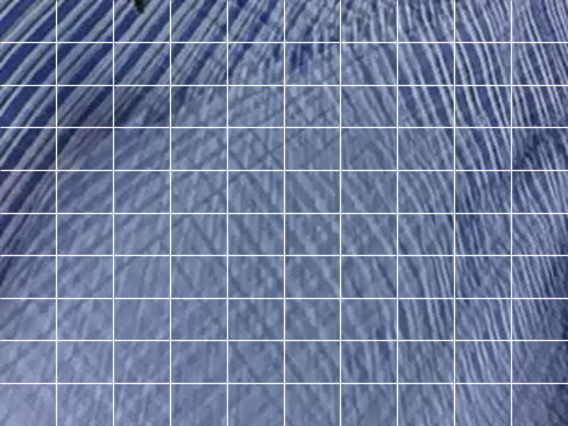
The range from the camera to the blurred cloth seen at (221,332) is 17.0cm.
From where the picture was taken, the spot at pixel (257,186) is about 17.7cm away.
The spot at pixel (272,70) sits 18.0cm from the camera.
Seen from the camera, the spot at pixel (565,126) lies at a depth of 23.6cm.
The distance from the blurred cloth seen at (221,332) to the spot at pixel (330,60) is 8.7cm.
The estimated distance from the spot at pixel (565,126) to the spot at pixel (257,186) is 13.7cm.
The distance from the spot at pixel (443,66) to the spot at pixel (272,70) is 6.5cm.
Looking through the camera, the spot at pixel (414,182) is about 20.0cm away.
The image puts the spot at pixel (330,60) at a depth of 18.9cm.
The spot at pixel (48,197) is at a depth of 15.1cm.
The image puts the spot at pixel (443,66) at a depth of 20.8cm.
